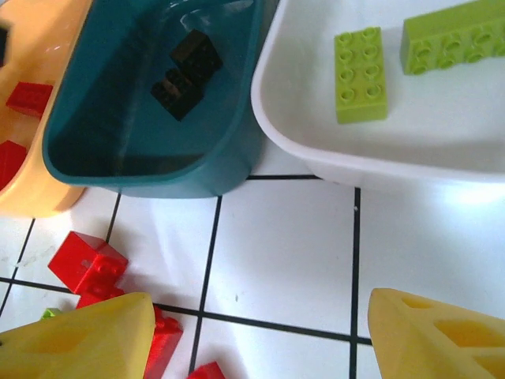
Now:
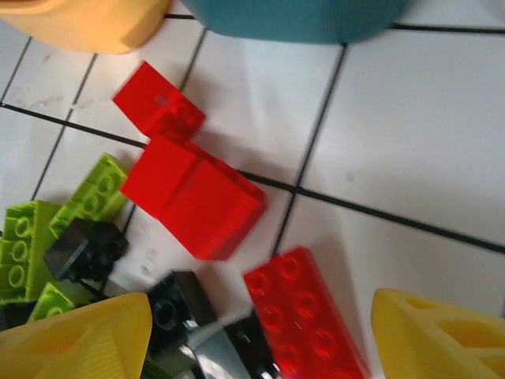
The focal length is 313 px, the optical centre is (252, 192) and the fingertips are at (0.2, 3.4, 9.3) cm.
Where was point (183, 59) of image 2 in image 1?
[107, 213]
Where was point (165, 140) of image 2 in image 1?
[92, 298]
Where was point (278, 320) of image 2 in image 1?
out of view
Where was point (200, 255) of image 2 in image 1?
out of view
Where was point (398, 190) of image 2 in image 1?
[270, 303]
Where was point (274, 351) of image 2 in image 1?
out of view
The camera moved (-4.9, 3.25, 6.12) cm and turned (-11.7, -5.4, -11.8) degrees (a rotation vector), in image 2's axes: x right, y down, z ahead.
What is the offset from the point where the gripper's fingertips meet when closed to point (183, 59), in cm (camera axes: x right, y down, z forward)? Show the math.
In image 1: (107, 213)
Lens distortion: small
Corrected for the turn = (107, 213) rotated by (11.7, 5.4, 11.8) degrees = (145, 123)
Parallax in y = 123 - 59 = 64 px
Pixels from centre = 123 - 192 = -69 px
Depth = (focal length * move down - pixels from centre * move ahead) / parallax = (313 * 3.25 - (-69) * 6.12) / 64 = (1017.25 - (-422.28)) / 64 = 1439.53 / 64 = 22.5 cm
Right of the camera = (x - centre x) * depth / focal length = (183 - 252) * 22.5 / 313 = -5.0 cm
Down from the camera = (y - centre y) * depth / focal length = (59 - 192) * 22.5 / 313 = -9.6 cm
Offset = (right, down, depth) - fingertips = (-5.0, -9.6, 22.5) - (0.2, 3.4, 9.3) = (-5.2, -13.0, 13.2) cm
Between the fingers? no
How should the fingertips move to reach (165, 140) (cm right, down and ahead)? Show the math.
In image 1: (92, 298)
Lens distortion: small
Corrected for the turn = (92, 298) rotated by (11.7, 5.4, 11.8) degrees = (122, 199)
Parallax in y = 199 - 140 = 59 px
Pixels from centre = 199 - 192 = 7 px
Depth = (focal length * move down - pixels from centre * move ahead) / parallax = (313 * 3.25 - 7 * 6.12) / 59 = (1017.25 - 42.84) / 59 = 974.41 / 59 = 16.5 cm
Right of the camera = (x - centre x) * depth / focal length = (165 - 252) * 16.5 / 313 = -4.6 cm
Down from the camera = (y - centre y) * depth / focal length = (140 - 192) * 16.5 / 313 = -2.7 cm
Offset = (right, down, depth) - fingertips = (-4.6, -2.7, 16.5) - (0.2, 3.4, 9.3) = (-4.8, -6.1, 7.2) cm
Between the fingers? no
